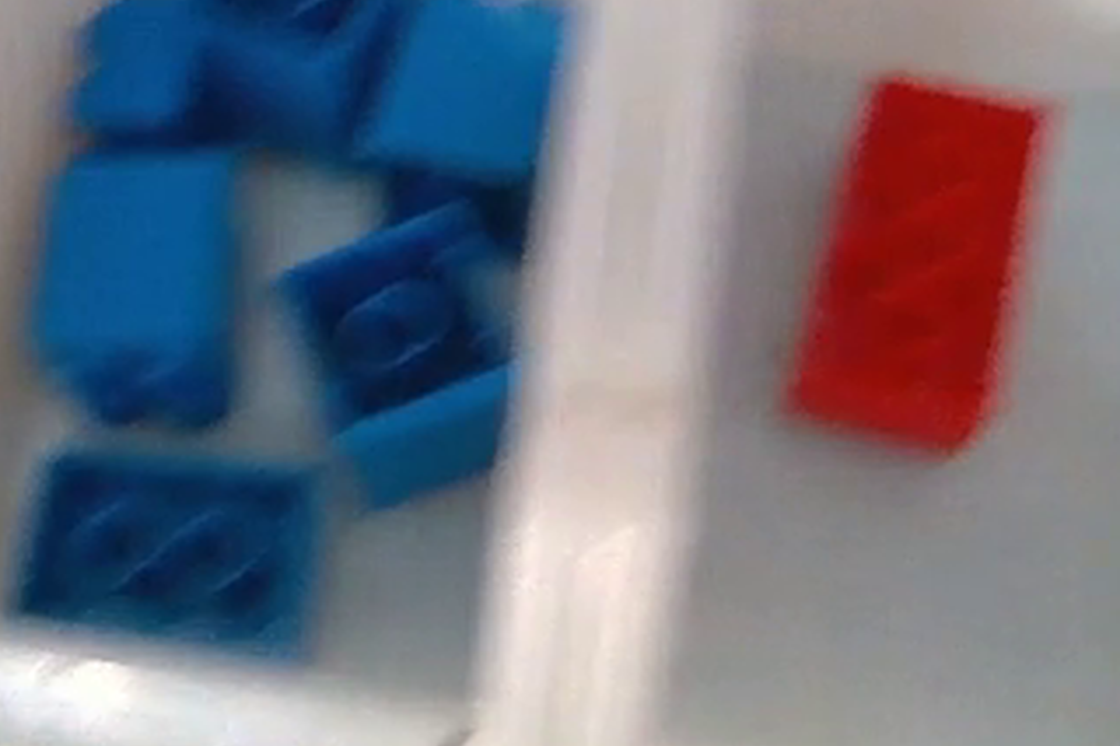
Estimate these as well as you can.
Question: Which has less clearance from the photo's bottom edge, the blue brick at pixel [404, 344] or the blue lego at pixel [169, 548]?
Answer: the blue lego

Question: Moving rightward in the image from the blue lego at pixel [169, 548], is the gripper heading toward or away from the blue brick at pixel [404, 344]?
Answer: toward

Question: With pixel x growing to the right, is the x of the blue brick at pixel [404, 344] minus the x of the blue lego at pixel [169, 548] positive or negative?
Answer: positive

